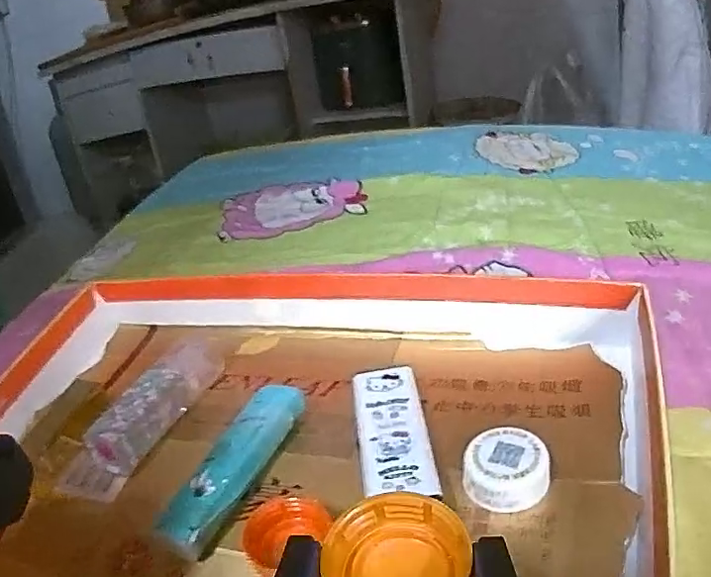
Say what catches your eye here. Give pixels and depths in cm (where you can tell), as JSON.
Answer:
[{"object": "small orange cap", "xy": [283, 524]}, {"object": "white QR-code cap", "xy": [510, 468], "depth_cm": 19.0}, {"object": "tray", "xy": [372, 286], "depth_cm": 28.5}, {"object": "teal lighter", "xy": [235, 475], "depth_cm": 21.2}]

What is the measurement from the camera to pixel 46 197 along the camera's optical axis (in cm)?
267.7

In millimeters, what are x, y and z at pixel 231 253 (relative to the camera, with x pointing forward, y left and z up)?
(415, 85, 25)

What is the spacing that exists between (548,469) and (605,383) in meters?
0.062

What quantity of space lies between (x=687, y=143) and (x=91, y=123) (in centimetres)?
185.4

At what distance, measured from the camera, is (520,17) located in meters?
1.807

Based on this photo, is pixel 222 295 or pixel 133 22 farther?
pixel 133 22

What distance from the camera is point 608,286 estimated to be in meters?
0.247

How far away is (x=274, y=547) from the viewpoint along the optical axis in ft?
0.613

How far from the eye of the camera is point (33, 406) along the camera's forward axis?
0.954ft

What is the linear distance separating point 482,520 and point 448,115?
1.786 m

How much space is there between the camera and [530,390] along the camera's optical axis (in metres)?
0.241

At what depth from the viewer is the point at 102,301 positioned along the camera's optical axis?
1.133ft

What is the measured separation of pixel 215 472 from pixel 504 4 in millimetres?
1946

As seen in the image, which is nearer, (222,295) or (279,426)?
(279,426)

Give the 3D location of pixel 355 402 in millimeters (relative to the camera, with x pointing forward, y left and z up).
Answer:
(237, 0, -44)

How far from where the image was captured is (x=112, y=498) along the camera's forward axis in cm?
22.8

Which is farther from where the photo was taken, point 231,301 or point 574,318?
point 231,301
